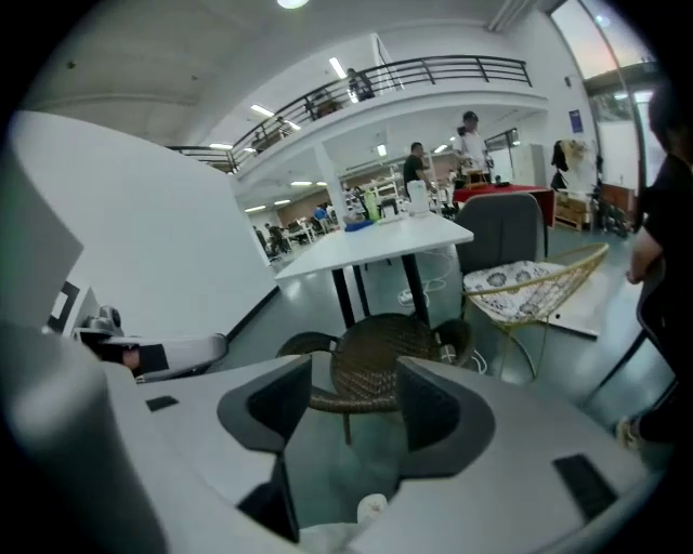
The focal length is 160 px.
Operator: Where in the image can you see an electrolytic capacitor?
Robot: I don't see an electrolytic capacitor.
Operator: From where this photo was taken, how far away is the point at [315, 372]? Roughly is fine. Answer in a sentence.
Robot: The image puts the point at [315, 372] at a depth of 39 inches.
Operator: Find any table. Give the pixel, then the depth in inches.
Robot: [379, 246], 21 inches
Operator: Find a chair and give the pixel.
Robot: [379, 357]
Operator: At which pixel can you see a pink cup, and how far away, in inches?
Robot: This image doesn't seem to have a pink cup in it.
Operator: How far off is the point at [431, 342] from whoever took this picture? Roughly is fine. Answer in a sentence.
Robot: The depth of the point at [431, 342] is 21 inches.
